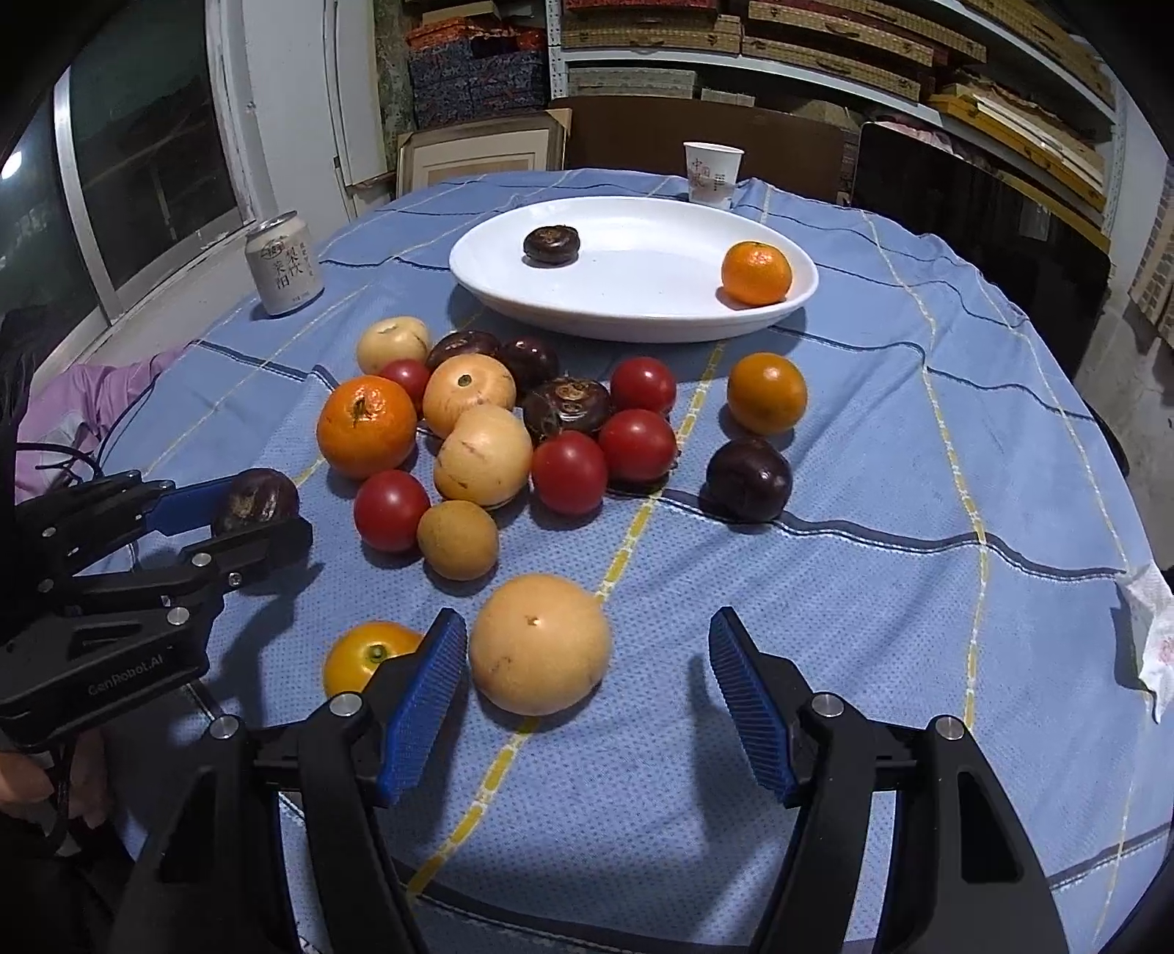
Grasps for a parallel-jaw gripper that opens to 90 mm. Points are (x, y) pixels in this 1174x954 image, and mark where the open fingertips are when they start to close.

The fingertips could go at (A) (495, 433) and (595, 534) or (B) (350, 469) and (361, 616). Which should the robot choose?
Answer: A

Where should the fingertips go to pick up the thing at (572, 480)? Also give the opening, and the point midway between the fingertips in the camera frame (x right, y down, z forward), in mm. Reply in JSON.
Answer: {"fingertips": [[533, 436], [605, 527]], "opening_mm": 57, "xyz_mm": [-9, -9, 173]}

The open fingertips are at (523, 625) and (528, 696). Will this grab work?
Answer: No

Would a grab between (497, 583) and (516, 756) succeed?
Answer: Yes

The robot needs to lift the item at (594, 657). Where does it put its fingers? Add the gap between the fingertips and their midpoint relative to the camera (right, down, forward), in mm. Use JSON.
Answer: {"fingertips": [[444, 688], [643, 626]], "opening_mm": 63, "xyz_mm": [-14, 47, 126]}

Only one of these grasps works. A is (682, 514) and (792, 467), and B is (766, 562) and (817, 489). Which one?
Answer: A

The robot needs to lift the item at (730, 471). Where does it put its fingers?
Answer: [[700, 553], [793, 452]]

